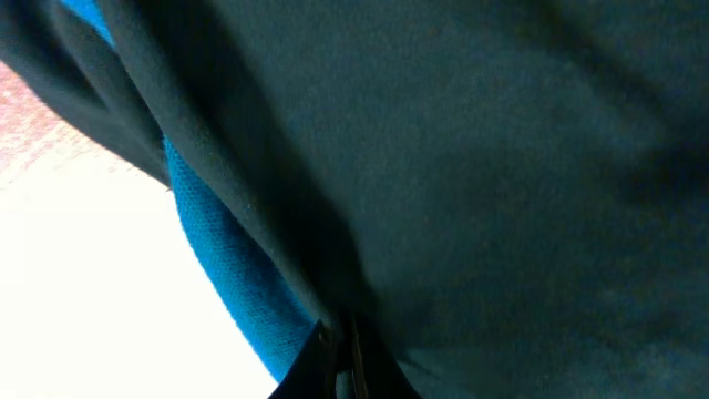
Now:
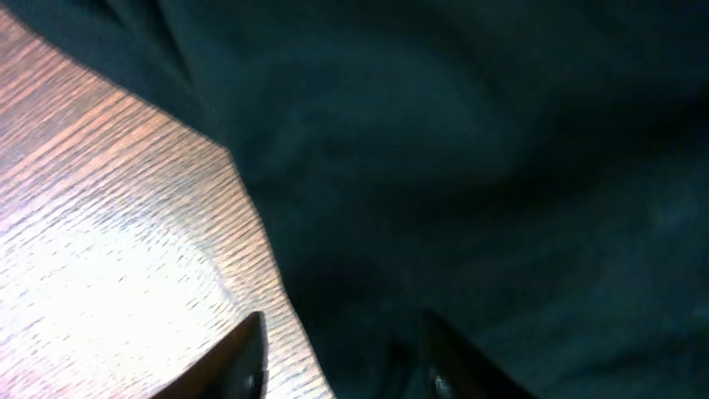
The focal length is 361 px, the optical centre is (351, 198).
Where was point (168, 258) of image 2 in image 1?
[165, 310]
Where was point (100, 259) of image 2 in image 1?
[111, 304]
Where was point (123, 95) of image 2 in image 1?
[128, 164]
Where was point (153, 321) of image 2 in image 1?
[153, 363]
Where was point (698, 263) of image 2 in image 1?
out of view
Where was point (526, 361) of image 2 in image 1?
out of view
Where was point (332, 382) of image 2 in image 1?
out of view
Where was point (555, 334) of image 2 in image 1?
out of view
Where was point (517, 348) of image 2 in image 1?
out of view
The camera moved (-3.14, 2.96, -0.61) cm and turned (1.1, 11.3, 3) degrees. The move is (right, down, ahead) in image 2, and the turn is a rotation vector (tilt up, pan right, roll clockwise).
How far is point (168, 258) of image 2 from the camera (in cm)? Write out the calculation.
In image 1: (165, 310)
Lens distortion: small
Without the rotation = (165, 310) rotated by (-1.1, -11.3, -3) degrees = (69, 346)
Disparity in x = 69 - 168 = -99 px
Pixels from centre = 69 - 351 = -282 px
Depth = (focal length * move right - pixels from centre * move ahead) / disparity = (361 * (-3.14) - (-282) * (-0.61)) / (-99) = (-1133.54 - 172.02) / (-99) = -1305.56 / (-99) = 13.2 cm
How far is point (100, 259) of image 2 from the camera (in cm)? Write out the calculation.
In image 1: (111, 304)
Lens distortion: small
Without the rotation = (111, 304) rotated by (-1.1, -11.3, -3) degrees = (-3, 348)
Disparity in x = -3 - 100 = -103 px
Pixels from centre = -3 - 351 = -354 px
Depth = (focal length * move right - pixels from centre * move ahead) / disparity = (361 * (-3.14) - (-354) * (-0.61)) / (-103) = (-1133.54 - 215.94) / (-103) = -1349.48 / (-103) = 13.1 cm
